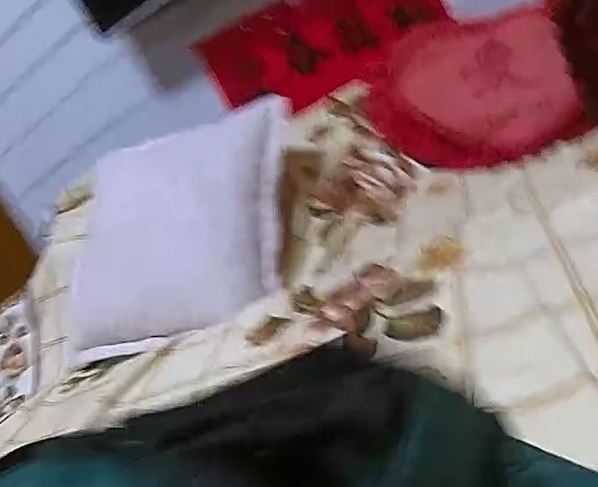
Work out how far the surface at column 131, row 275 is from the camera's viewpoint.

Approx. 31.4 in.

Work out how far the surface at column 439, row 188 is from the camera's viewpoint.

Approx. 33.9 in.

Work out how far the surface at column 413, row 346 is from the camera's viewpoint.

Approx. 17.2 in.

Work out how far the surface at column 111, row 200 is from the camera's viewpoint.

Approx. 34.5 in.

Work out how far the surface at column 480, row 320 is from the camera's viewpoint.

Approx. 16.6 in.

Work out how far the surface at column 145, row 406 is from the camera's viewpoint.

Approx. 23.4 in.

